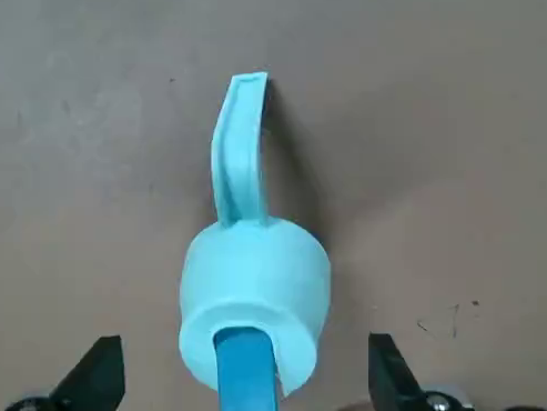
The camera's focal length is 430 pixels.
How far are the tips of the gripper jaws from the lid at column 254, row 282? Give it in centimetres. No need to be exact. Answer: Around 2 centimetres.
